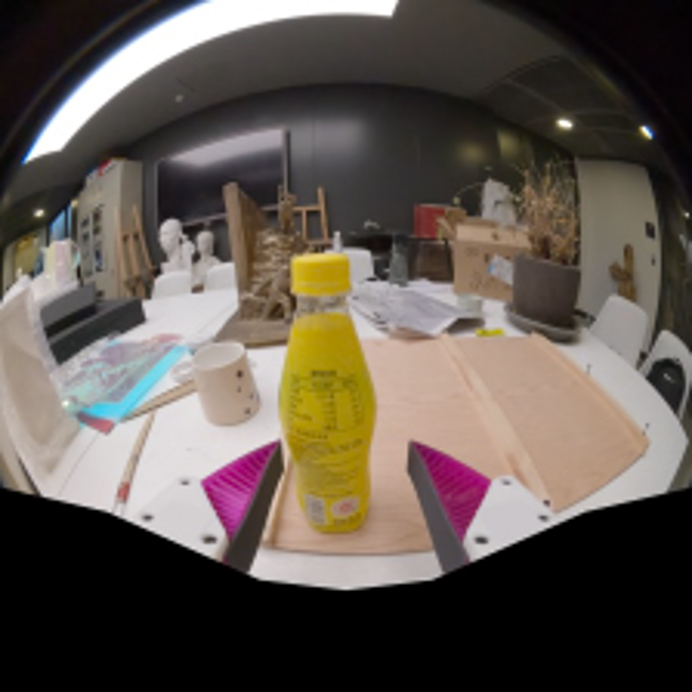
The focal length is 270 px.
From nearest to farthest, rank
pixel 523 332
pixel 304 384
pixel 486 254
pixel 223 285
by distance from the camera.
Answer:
pixel 304 384 → pixel 523 332 → pixel 486 254 → pixel 223 285

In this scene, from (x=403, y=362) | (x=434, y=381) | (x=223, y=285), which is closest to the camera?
(x=434, y=381)

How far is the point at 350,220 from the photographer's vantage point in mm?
2400

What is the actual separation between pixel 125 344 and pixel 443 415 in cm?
77.8

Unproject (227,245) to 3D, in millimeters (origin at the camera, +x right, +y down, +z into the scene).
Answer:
(-1219, -1017, 2440)

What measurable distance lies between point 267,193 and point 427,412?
2.532 metres

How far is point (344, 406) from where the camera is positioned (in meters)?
0.146

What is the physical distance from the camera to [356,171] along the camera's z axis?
220.5 cm

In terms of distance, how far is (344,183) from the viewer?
225.4 cm

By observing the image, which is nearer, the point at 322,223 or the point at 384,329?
the point at 384,329

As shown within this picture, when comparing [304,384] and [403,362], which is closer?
[304,384]

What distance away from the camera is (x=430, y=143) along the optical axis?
2068mm

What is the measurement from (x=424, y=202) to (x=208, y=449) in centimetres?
272.7

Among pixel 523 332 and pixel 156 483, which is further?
pixel 523 332

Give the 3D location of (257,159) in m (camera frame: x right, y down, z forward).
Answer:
(-0.850, -1.788, 2.034)

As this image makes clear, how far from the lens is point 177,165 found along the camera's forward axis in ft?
6.358

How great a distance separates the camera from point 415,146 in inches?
82.30

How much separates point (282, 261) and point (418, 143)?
2434 mm

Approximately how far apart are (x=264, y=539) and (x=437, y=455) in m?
0.171

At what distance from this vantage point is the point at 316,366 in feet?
0.463

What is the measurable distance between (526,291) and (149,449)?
877 mm

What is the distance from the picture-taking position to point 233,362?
33.0 cm

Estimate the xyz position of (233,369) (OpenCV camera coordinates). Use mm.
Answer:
(-148, 31, 331)
